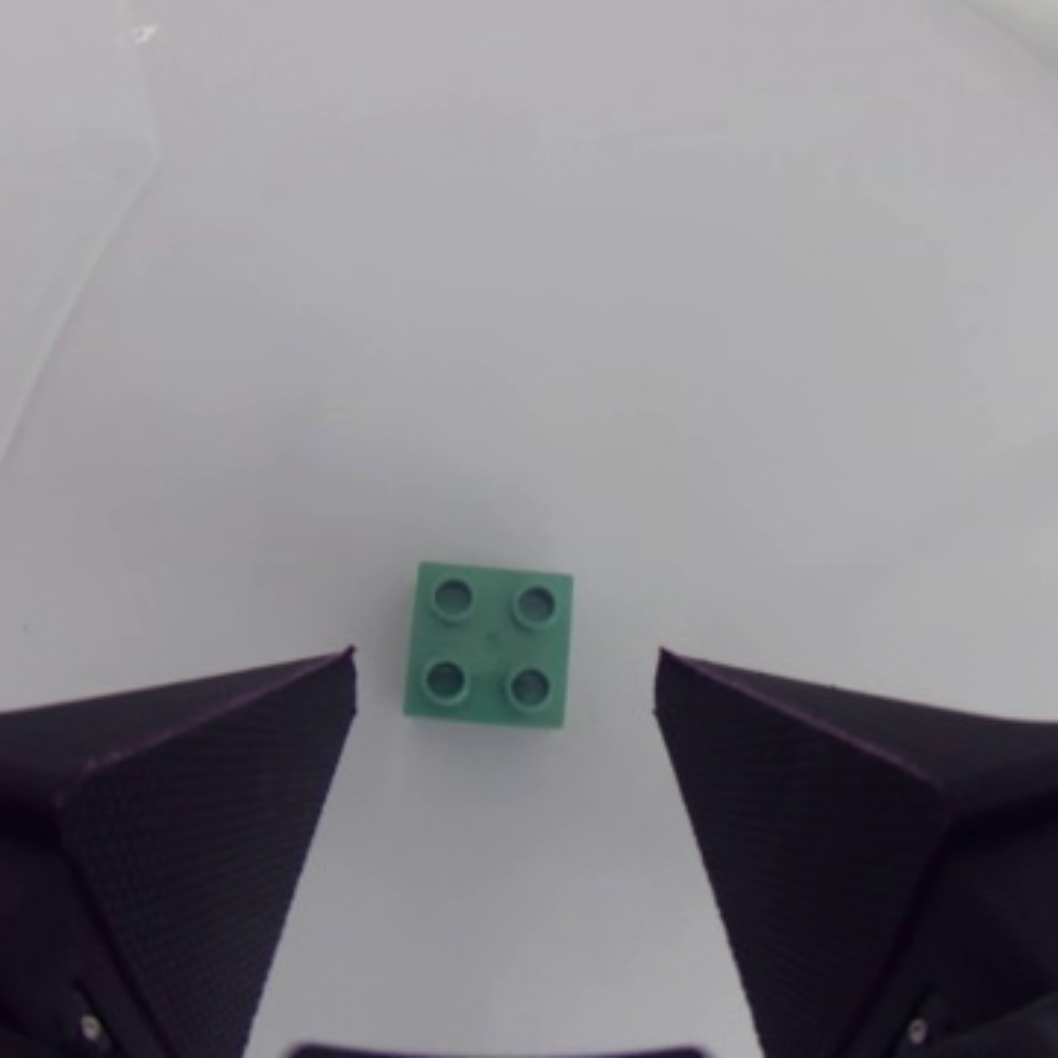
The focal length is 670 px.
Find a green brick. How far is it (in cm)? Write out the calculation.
Location: (492, 648)
Edge pixels: (409, 638), (570, 652)
Size in pixels = sqrt((570 - 409)^2 + (652 - 638)^2) = 162 px
True size: about 3.2 cm
Depth = focal length * true size / size in pixels = 670 * 3.2 / 162 = 13.2 cm
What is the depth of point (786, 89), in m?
0.222
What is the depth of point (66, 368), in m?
0.160
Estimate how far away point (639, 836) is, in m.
0.134
